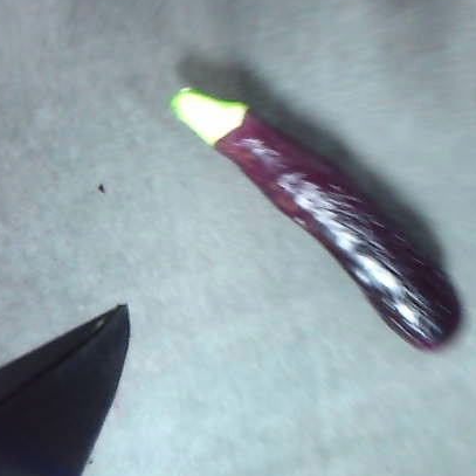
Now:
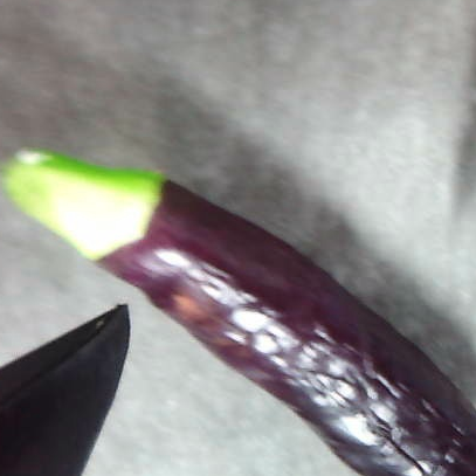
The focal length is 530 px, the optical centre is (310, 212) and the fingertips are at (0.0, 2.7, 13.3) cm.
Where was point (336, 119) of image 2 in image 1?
[334, 82]
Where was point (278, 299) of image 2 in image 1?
[307, 169]
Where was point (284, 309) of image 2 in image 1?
[310, 174]
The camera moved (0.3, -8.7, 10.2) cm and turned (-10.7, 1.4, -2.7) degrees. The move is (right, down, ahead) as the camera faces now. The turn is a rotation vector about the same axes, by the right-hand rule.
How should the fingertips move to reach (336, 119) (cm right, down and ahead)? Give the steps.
In image 1: (334, 82)
Lens distortion: small
With the camera's turn undone = (334, 82) rotated by (10.7, -1.4, 2.7) degrees = (331, -28)
Disparity in y = -28 - 119 = -147 px
Pixels from centre = -28 - 212 = -240 px
Depth = (focal length * move down - pixels from centre * move ahead) / disparity = (530 * (-8.7) - (-240) * 10.2) / (-147) = (-4611 - (-2448)) / (-147) = -2163 / (-147) = 14.7 cm
Right of the camera = (x - centre x) * depth / focal length = (336 - 310) * 14.7 / 530 = 0.7 cm
Down from the camera = (y - centre y) * depth / focal length = (119 - 212) * 14.7 / 530 = -2.6 cm
Offset = (right, down, depth) - fingertips = (0.7, -2.6, 14.7) - (0.0, 2.7, 13.3) = (0.7, -5.3, 1.4) cm
Between the fingers? no
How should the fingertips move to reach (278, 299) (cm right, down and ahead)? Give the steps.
In image 1: (307, 169)
Lens distortion: small
With the camera's turn undone = (307, 169) rotated by (10.7, -1.4, 2.7) degrees = (298, 66)
Disparity in y = 66 - 299 = -233 px
Pixels from centre = 66 - 212 = -146 px
Depth = (focal length * move down - pixels from centre * move ahead) / disparity = (530 * (-8.7) - (-146) * 10.2) / (-233) = (-4611 - (-1489.2)) / (-233) = -3121.8 / (-233) = 13.4 cm
Right of the camera = (x - centre x) * depth / focal length = (278 - 310) * 13.4 / 530 = -0.8 cm
Down from the camera = (y - centre y) * depth / focal length = (299 - 212) * 13.4 / 530 = 2.2 cm
Offset = (right, down, depth) - fingertips = (-0.8, 2.2, 13.4) - (0.0, 2.7, 13.3) = (-0.8, -0.5, 0.1) cm
Between the fingers? yes
